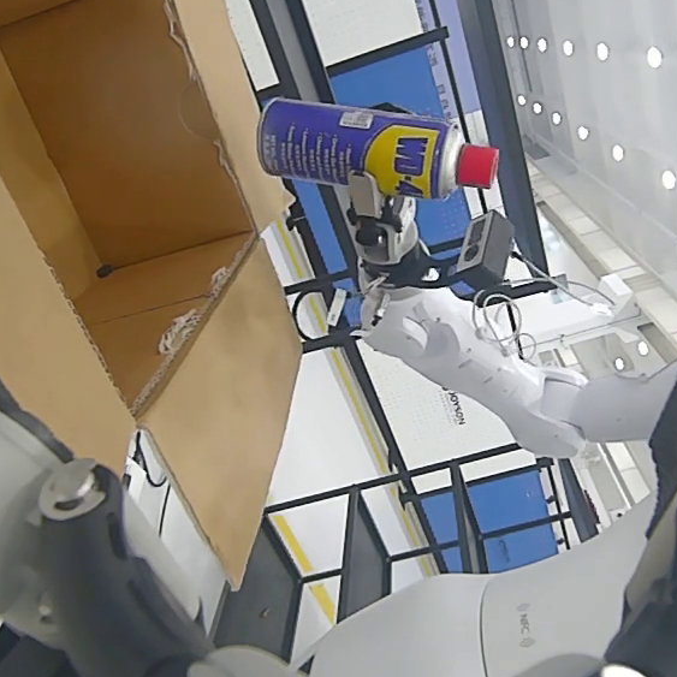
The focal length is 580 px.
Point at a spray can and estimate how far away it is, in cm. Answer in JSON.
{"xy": [422, 156], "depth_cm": 44.4}
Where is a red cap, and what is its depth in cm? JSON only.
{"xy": [475, 161], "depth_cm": 45.2}
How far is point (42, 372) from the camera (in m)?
0.211
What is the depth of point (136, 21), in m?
0.455
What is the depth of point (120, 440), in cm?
24.9
